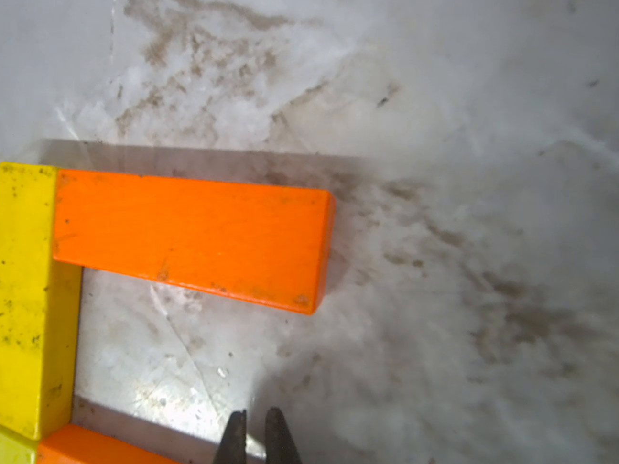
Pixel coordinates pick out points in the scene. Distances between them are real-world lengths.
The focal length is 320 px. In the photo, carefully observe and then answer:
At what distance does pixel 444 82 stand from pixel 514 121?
1.8 cm

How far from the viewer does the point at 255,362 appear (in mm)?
96

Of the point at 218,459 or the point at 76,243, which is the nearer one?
the point at 218,459

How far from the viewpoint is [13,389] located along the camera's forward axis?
9.6 cm

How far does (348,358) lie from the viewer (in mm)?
91

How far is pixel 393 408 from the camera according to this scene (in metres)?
0.089

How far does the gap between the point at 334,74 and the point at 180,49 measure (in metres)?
0.052

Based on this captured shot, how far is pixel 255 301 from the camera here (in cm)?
8.2

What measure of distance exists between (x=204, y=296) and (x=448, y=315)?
0.227ft

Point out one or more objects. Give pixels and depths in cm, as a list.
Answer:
- orange plank (192,238): 8.5 cm

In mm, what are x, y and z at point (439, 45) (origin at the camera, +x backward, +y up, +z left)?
(-89, 43, -31)

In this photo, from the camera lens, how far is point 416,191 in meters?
0.089

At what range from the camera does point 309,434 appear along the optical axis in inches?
3.64

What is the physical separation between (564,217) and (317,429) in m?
0.079

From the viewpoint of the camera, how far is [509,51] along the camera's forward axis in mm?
86

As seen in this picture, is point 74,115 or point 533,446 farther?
point 74,115

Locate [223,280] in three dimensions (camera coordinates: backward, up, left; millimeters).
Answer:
(-83, -12, 23)

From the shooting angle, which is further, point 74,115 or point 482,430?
point 74,115
